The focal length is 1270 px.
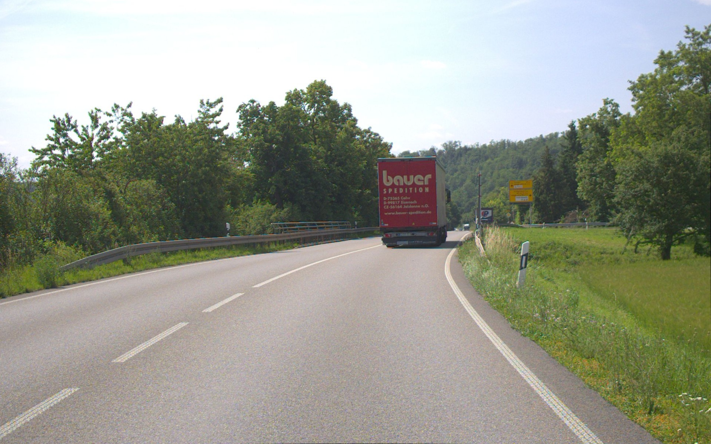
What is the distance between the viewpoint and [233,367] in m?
11.7

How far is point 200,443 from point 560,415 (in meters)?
2.69

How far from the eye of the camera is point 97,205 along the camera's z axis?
4073 cm

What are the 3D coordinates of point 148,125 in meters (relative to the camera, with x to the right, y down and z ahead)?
(-9.03, -4.03, 56.02)

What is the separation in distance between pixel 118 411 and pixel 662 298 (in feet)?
96.8

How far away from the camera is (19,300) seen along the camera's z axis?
2141 centimetres

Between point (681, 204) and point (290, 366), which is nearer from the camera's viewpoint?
point (290, 366)

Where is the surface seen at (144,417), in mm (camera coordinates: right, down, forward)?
(-1490, 1419, 9075)

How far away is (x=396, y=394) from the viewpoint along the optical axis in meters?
10.2

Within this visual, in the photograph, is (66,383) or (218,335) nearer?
(66,383)

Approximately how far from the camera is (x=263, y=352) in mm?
13091

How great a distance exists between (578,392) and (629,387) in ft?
1.71

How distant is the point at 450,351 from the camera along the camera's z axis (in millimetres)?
13210

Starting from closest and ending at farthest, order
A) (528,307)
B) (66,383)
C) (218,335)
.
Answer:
(66,383), (218,335), (528,307)

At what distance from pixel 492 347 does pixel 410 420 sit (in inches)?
194

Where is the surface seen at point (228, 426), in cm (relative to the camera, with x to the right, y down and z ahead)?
(-85, 142, 865)

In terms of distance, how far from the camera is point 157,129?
56.6 m

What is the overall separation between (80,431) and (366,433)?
190cm

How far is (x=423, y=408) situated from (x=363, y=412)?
0.49 metres

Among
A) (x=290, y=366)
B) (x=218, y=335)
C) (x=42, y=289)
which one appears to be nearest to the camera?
(x=290, y=366)

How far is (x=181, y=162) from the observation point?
179 ft

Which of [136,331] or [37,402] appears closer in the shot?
[37,402]

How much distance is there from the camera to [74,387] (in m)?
10.5
